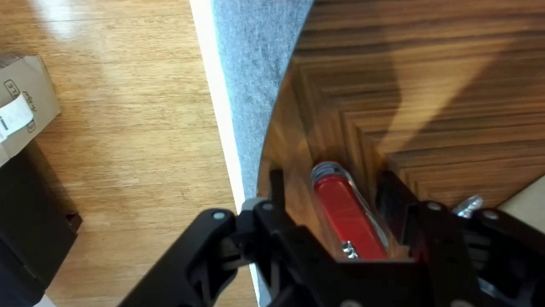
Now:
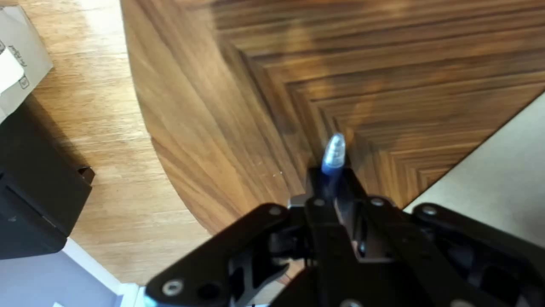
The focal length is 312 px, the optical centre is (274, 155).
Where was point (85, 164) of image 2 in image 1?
[74, 210]
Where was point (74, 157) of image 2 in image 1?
[63, 203]
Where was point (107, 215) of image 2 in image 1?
[88, 265]
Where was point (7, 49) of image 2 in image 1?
[21, 94]
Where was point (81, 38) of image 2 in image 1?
[93, 87]
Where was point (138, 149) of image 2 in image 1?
[132, 196]
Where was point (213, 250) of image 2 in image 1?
on the gripper
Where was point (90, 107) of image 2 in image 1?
[90, 152]
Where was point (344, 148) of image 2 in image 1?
hidden
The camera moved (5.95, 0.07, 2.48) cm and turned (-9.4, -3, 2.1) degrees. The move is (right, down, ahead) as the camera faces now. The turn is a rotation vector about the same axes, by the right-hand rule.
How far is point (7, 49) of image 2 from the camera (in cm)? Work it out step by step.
Match in image 1: (21, 94)
Lens distortion: small
Without the rotation = (21, 94) rotated by (9.4, 3, -2.1) degrees = (34, 52)
Shift in x = 34 - 7 = 27 px
Pixels from centre = 34 - 274 = -240 px
Depth = (focal length * move right - pixels from centre * move ahead) / shift = (312 * 5.95 - (-240) * 2.48) / 27 = (1856.4 - (-595.2)) / 27 = 2451.6 / 27 = 90.8 cm
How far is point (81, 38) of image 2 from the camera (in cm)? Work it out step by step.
Match in image 1: (93, 87)
Lens distortion: small
Without the rotation = (93, 87) rotated by (9.4, 3, -2.1) degrees = (103, 40)
Shift in x = 103 - 81 = 22 px
Pixels from centre = 103 - 274 = -171 px
Depth = (focal length * move right - pixels from centre * move ahead) / shift = (312 * 5.95 - (-171) * 2.48) / 22 = (1856.4 - (-424.08)) / 22 = 2280.48 / 22 = 103.7 cm
